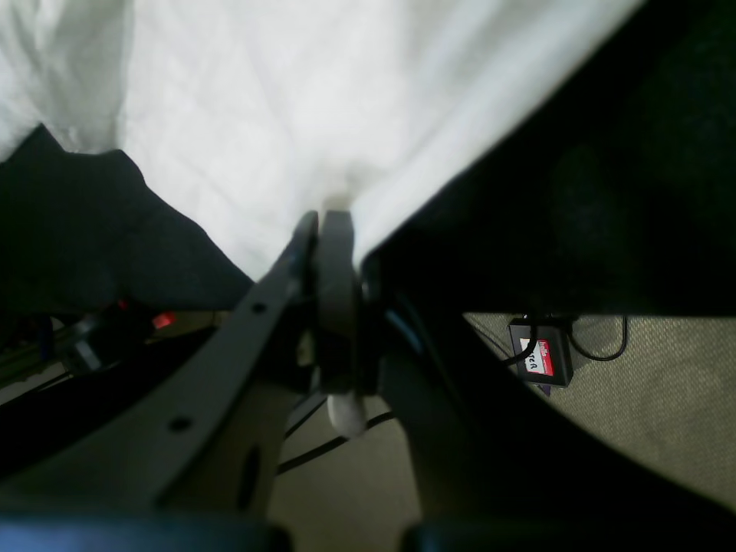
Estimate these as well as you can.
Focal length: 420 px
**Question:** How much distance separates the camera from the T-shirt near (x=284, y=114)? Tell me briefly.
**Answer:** About 10.6 centimeters from the camera.

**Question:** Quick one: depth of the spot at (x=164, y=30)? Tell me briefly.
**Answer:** I'd say 12.1 centimeters.

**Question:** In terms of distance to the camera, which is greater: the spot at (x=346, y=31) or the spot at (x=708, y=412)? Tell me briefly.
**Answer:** Farther: the spot at (x=708, y=412)

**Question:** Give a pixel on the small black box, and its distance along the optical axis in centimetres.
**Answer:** (x=542, y=355), 83.7 centimeters

